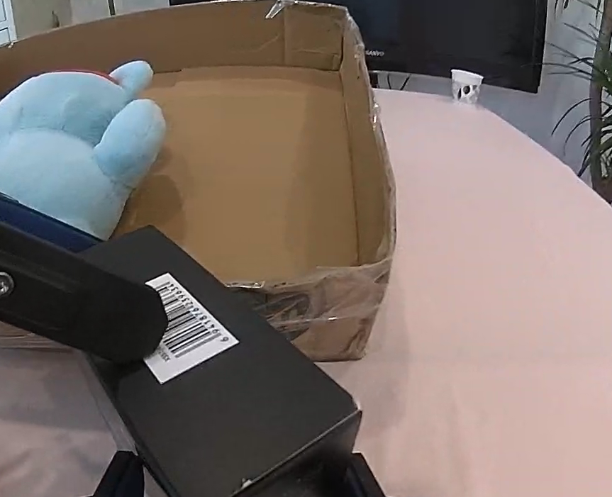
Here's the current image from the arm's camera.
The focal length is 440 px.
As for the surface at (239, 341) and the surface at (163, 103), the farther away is the surface at (163, 103).
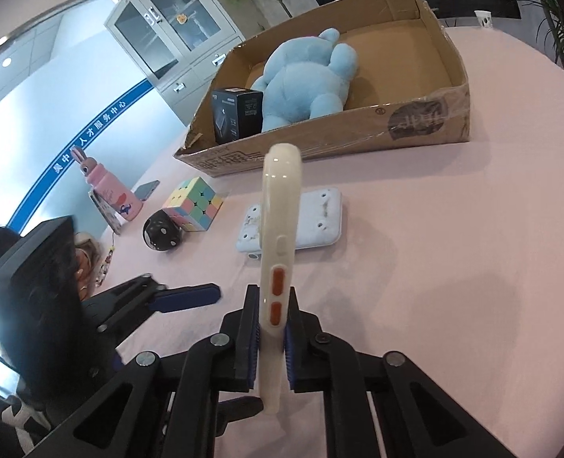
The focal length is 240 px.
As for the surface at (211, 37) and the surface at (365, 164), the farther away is the surface at (211, 37).
